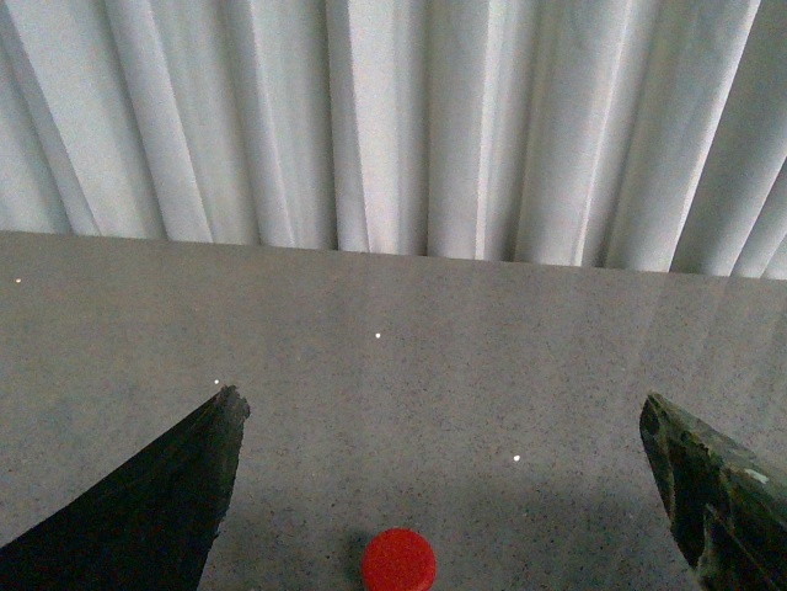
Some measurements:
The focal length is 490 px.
How far does the TCP still need to travel forward to reach the level of the button?
=> approximately 7.2 cm
What left/right and up/down correction puts the button dead ahead of the jaws?
=> 0.5 cm to the left; 16.7 cm down
